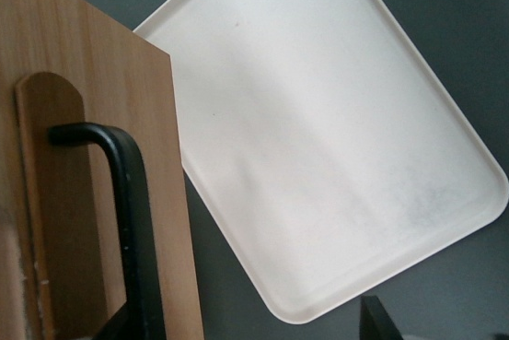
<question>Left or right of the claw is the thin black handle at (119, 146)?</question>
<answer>left</answer>
